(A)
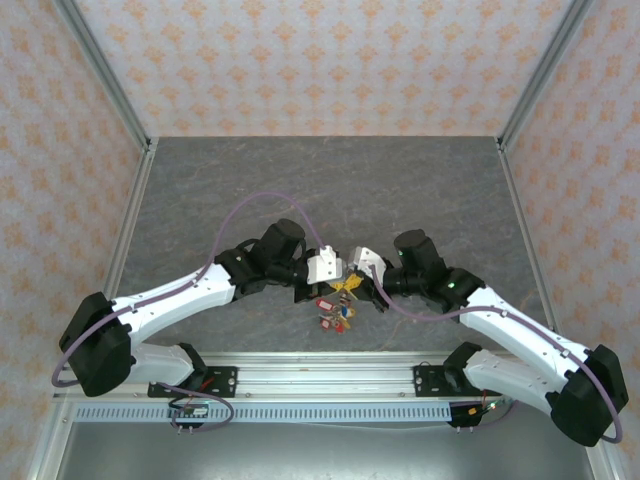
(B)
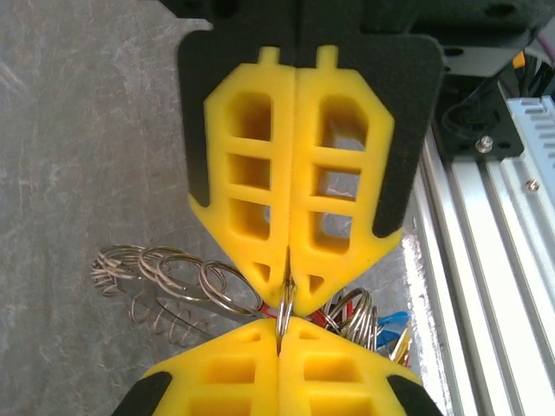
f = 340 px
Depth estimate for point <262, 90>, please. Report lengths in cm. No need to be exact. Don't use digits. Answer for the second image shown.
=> seven centimetres
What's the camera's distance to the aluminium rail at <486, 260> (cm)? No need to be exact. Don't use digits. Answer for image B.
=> twenty-six centimetres
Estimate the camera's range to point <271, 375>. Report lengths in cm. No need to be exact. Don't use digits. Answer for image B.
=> six centimetres
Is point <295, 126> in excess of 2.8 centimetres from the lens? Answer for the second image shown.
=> yes
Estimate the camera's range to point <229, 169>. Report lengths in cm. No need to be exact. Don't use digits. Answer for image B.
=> eight centimetres
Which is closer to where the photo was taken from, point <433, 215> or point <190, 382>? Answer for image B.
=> point <190, 382>
